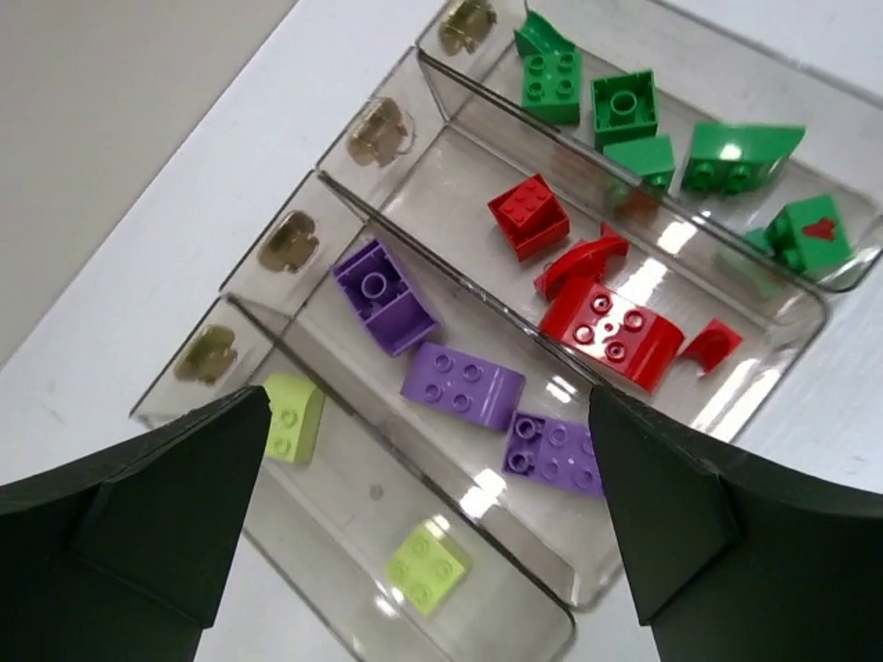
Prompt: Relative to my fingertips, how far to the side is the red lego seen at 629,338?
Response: 8.9 cm right

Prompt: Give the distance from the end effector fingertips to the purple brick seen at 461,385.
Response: 12.7 cm

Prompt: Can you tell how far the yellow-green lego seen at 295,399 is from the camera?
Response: 30.2 cm

